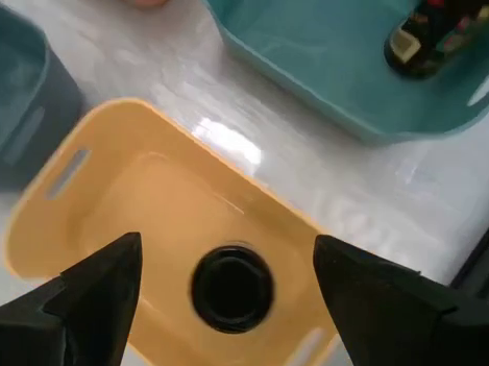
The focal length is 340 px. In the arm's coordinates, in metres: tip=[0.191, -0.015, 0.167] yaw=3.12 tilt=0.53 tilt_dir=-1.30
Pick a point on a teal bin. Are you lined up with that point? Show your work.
Teal bin: at (309, 41)
Where the gripper would land: (239, 243)
Offset right in the image ~ 0.057 m
Offset up in the image ~ 0.171 m
Image right, in the arm's axes = (cos(yaw), sin(yaw)) = (cos(3.12), sin(3.12)) = (-1.000, 0.022)
Image up, in the arm's axes = (-sin(yaw), cos(yaw)) = (-0.022, -1.000)
Move = offset right * image right + offset up * image up = 0.057 * (-1.000, 0.022) + 0.171 * (-0.022, -1.000) = (-0.061, -0.170) m
Target = tip + move = (0.191, -0.015) + (-0.061, -0.170) = (0.130, -0.185) m
Length of the move = sqrt((-0.061)**2 + (-0.170)**2) = 0.181 m
Lined up (within 0.02 m)? 0.181 >= 0.02, so no
